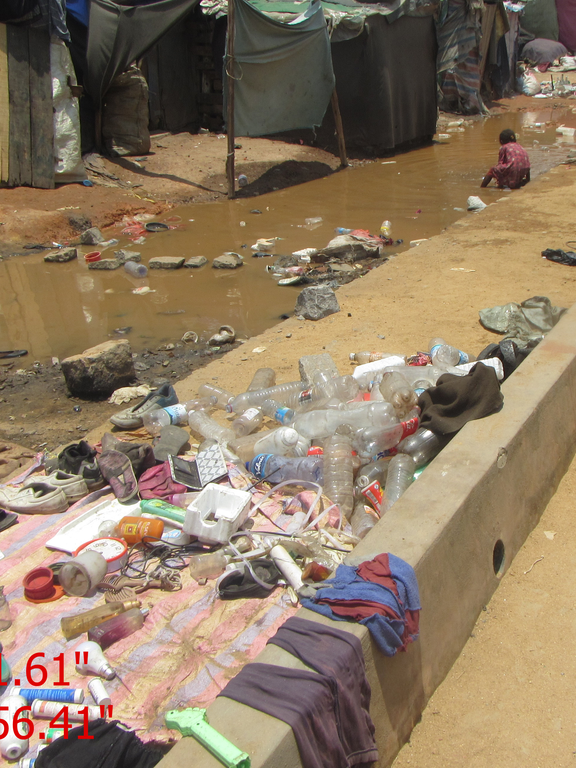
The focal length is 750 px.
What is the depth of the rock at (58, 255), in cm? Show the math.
Opposite edges: (44, 256), (77, 255)
Physical span ~ 34.6 cm
Apparent span = sqrt((77 - 44)**2 + (256 - 255)**2) = 33 px
Depth = focal length * physical span / apparent span = 750 * 34.6 / 33 = 786.4 cm
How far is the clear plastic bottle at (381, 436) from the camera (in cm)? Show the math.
Opposite edges: (352, 441), (418, 427)
Physical span ~ 30.3 cm
Apparent span = sqrt((418 - 352)**2 + (441 - 427)**2) = 67 px
Depth = focal length * physical span / apparent span = 750 * 30.3 / 67 = 339.2 cm
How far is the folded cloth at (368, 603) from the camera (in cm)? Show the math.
Opposite edges: (322, 581), (417, 636)
Physical span ~ 29.2 cm
Apparent span = sqrt((417 - 322)**2 + (636 - 581)**2) = 110 px
Depth = focal length * physical span / apparent span = 750 * 29.2 / 110 = 199.1 cm
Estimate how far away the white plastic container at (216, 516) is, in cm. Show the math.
Opposite edges: (186, 507), (242, 522)
Physical span ~ 22.8 cm
Apparent span = sqrt((242 - 186)**2 + (522 - 507)**2) = 58 px
Depth = focal length * physical span / apparent span = 750 * 22.8 / 58 = 294.8 cm
